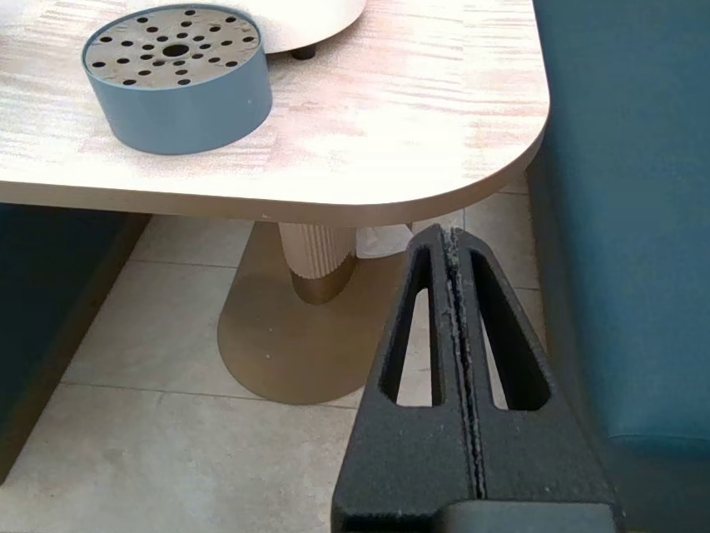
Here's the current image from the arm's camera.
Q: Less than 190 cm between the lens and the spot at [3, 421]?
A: yep
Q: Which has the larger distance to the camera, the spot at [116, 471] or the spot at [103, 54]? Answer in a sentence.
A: My answer is the spot at [116, 471].
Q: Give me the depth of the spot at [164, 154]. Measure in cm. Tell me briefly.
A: Close to 37.3 cm.
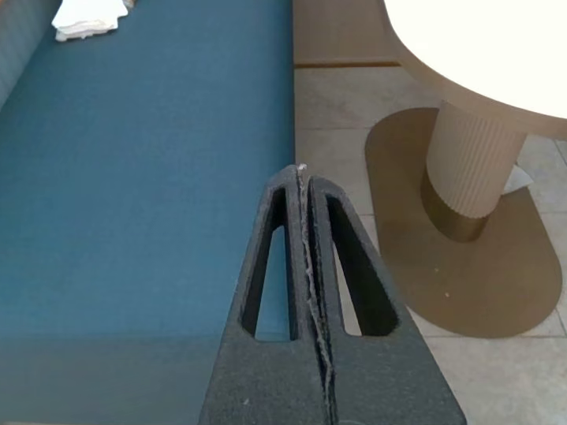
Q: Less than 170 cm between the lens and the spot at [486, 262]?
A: yep
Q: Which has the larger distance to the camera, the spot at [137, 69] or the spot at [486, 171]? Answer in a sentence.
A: My answer is the spot at [486, 171].
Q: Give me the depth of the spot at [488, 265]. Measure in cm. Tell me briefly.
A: Close to 119.3 cm.
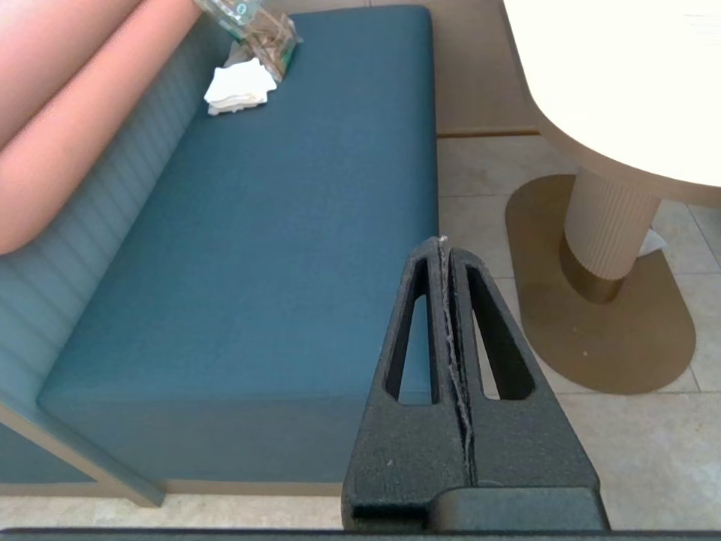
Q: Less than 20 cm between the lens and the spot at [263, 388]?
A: nope
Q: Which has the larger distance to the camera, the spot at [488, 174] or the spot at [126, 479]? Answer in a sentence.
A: My answer is the spot at [488, 174].
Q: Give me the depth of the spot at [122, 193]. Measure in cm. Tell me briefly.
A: Close to 79.6 cm.
